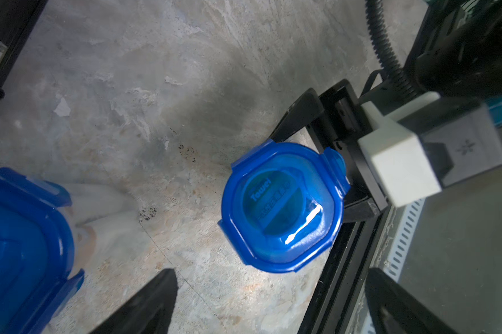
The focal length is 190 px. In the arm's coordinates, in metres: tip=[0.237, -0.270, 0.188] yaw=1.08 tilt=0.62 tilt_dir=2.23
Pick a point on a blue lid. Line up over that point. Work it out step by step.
Blue lid: at (286, 189)
Going straight down, the gripper lands at: (252, 247)
Error right in the image ≈ 0.024 m
Error up in the image ≈ 0.039 m
Image right, in the arm's axes = (cos(yaw), sin(yaw)) = (cos(1.08), sin(1.08)) = (0.471, 0.882)
Image up, in the arm's axes = (-sin(yaw), cos(yaw)) = (-0.882, 0.471)
Move = error right * image right + error up * image up = 0.024 * (0.471, 0.882) + 0.039 * (-0.882, 0.471) = (-0.023, 0.040) m
Goal = tip + move = (0.237, -0.270) + (-0.023, 0.040) = (0.214, -0.230) m
Distance to move = sqrt((-0.023)^2 + 0.040^2) = 0.046 m
Lined up already (within 0.02 m)? 0.046 >= 0.02, so no
